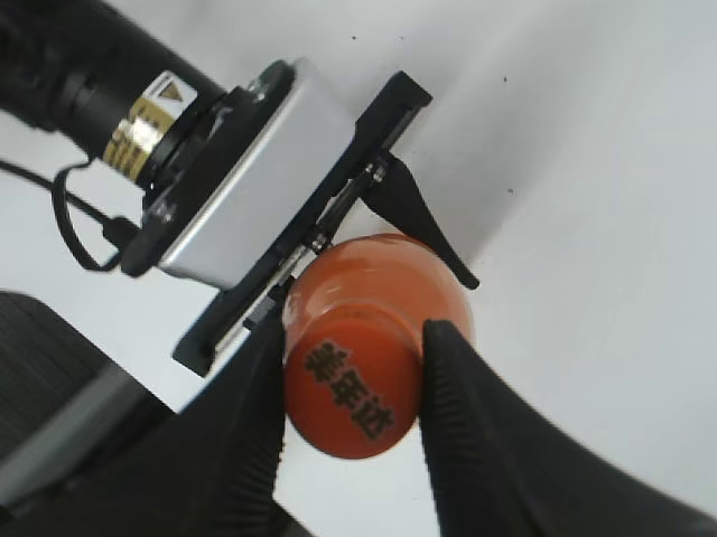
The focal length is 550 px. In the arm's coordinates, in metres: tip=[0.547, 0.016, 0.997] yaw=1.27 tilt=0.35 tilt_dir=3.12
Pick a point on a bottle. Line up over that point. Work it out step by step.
Bottle: at (334, 340)
Spot straight below the gripper: (356, 364)
Error right in the picture ≈ -0.003 m
Error up in the picture ≈ 0.007 m
Picture right, in the arm's axes = (cos(yaw), sin(yaw)) = (cos(1.27), sin(1.27)) = (0.296, 0.955)
Picture up, in the arm's axes = (-sin(yaw), cos(yaw)) = (-0.955, 0.296)
Move = error right × picture right + error up × picture up = -0.003 × (0.296, 0.955) + 0.007 × (-0.955, 0.296) = (-0.008, -0.001) m
New position = tip + move = (0.547, 0.016) + (-0.008, -0.001) = (0.539, 0.015) m
Length of the move = √((-0.008)² + (-0.001)²) = 0.008 m
Already lined up (within 0.02 m)? 0.008 < 0.02, so yes
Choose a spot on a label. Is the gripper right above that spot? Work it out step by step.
Label: at (168, 95)
Spot straight below the gripper: (356, 364)
Error right in the picture ≈ -0.081 m
Error up in the picture ≈ 0.076 m
Picture right, in the arm's axes = (cos(yaw), sin(yaw)) = (cos(1.27), sin(1.27)) = (0.296, 0.955)
Picture up, in the arm's axes = (-sin(yaw), cos(yaw)) = (-0.955, 0.296)
Move = error right × picture right + error up × picture up = -0.081 × (0.296, 0.955) + 0.076 × (-0.955, 0.296) = (-0.097, -0.055) m
New position = tip + move = (0.547, 0.016) + (-0.097, -0.055) = (0.450, -0.039) m
Length of the move = √((-0.097)² + (-0.055)²) = 0.112 m
Lined up (within 0.02 m)? 0.112 ≥ 0.02, so no
